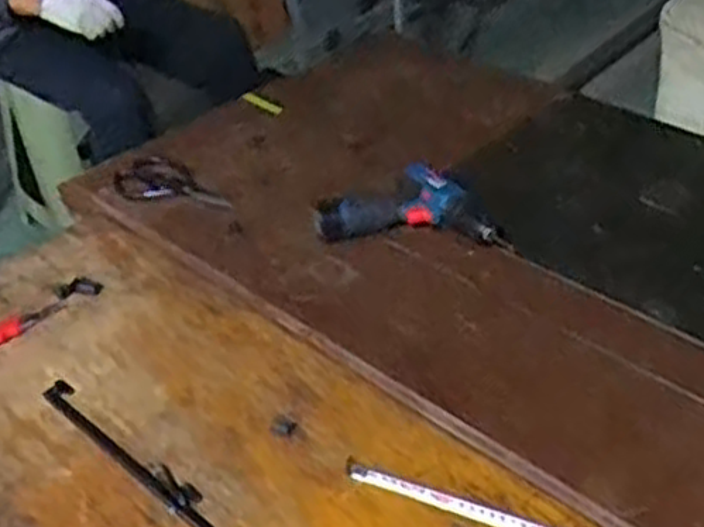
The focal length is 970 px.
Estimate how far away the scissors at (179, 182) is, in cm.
134.0
